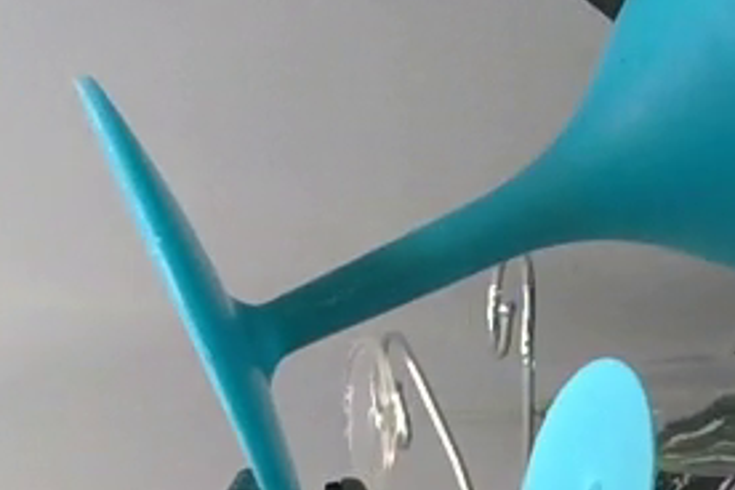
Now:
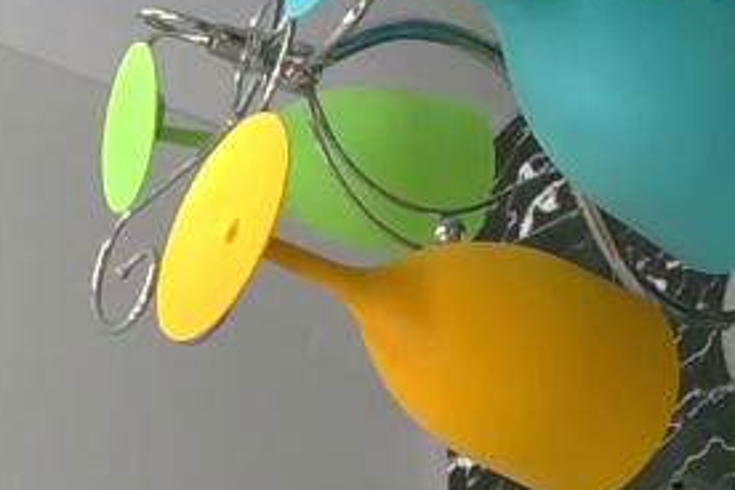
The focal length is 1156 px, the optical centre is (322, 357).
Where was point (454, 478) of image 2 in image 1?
out of view
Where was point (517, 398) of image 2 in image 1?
out of view
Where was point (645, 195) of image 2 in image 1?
out of view
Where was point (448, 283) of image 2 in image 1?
out of view
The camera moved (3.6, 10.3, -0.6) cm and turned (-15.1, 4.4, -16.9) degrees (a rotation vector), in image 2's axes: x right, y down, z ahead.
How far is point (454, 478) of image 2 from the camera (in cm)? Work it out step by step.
Match in image 1: out of view, so can't triangulate
Estimated depth ≈ 83.9 cm
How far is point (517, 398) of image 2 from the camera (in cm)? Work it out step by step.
Match in image 1: out of view, so can't triangulate
Estimated depth ≈ 38.8 cm
